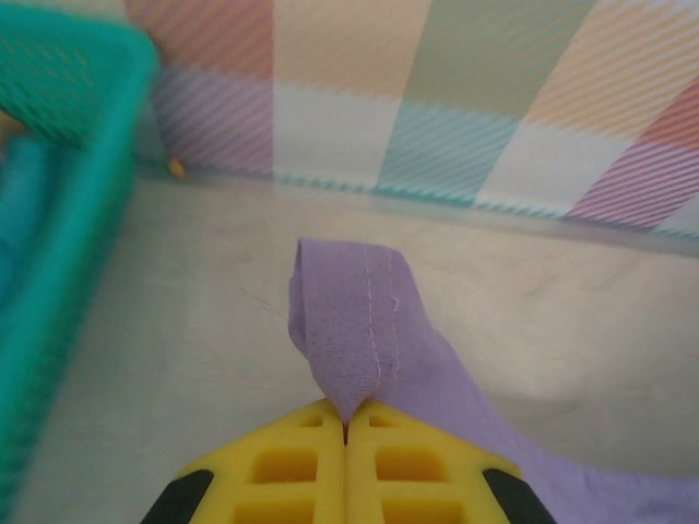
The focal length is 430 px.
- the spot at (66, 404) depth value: 24 centimetres
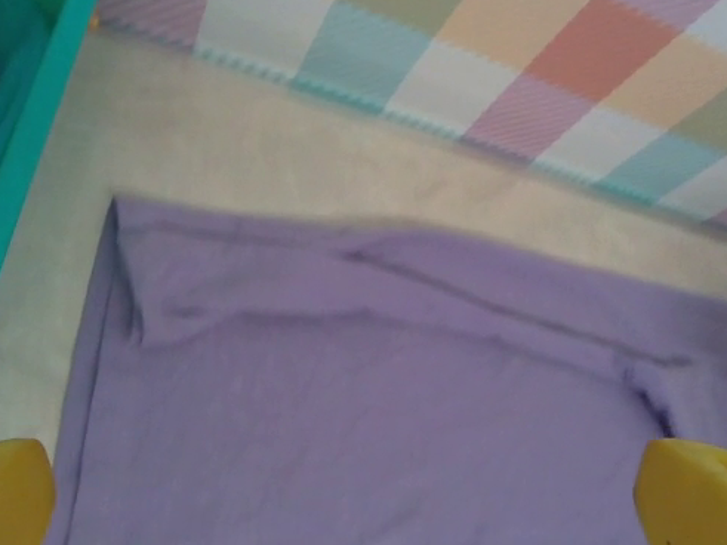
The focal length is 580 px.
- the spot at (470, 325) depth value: 46 centimetres
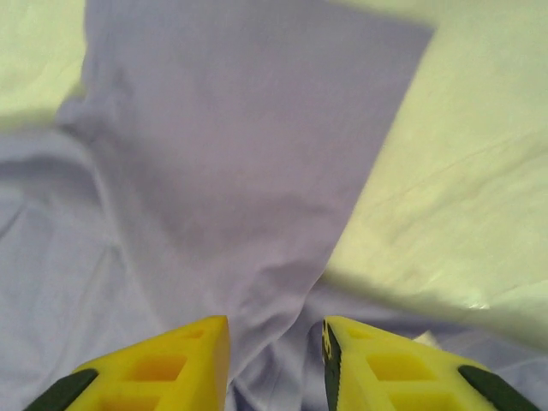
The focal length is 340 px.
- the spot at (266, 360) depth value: 23 centimetres
